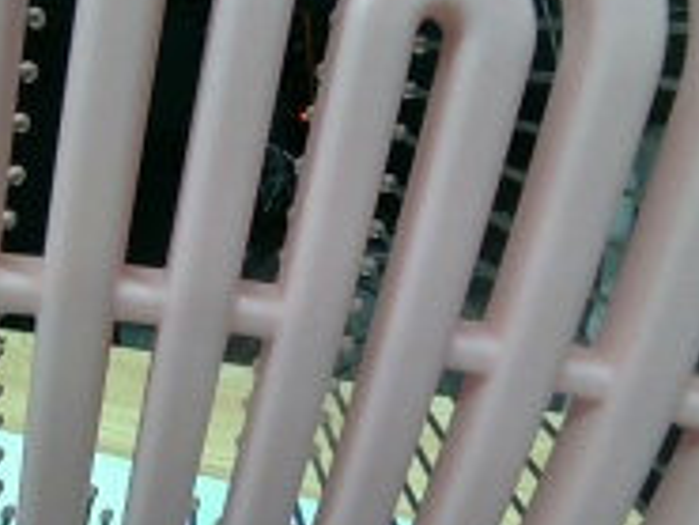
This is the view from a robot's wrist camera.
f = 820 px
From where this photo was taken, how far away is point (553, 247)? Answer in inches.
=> 2.6 in
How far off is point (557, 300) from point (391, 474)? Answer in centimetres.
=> 1.9 cm
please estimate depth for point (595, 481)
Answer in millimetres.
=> 71 mm
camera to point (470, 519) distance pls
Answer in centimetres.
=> 7.0 cm
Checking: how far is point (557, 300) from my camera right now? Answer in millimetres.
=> 67 mm
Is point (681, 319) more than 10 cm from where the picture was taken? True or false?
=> false
